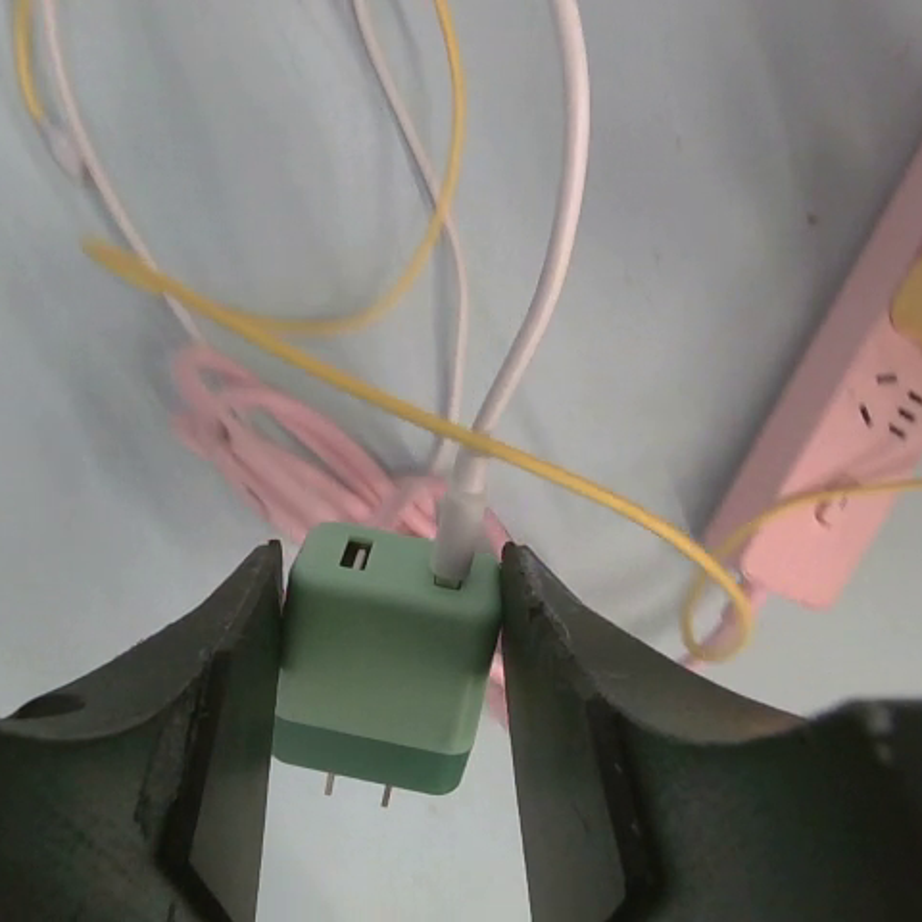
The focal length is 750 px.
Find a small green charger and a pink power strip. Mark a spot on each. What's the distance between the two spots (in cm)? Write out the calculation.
Small green charger: at (387, 648), depth ≈ 13.4 cm
Pink power strip: at (861, 412), depth ≈ 25.0 cm
Offset across the image ≈ 16.5 cm
Depth offset = 25.0 - 13.4 = 11.6 cm
Total distance = √(offset across the image² + depth offset²) = √(16.5² + 11.6²) = 20.2 cm
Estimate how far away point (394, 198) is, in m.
0.25
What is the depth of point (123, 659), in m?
0.09
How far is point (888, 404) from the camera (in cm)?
25.2
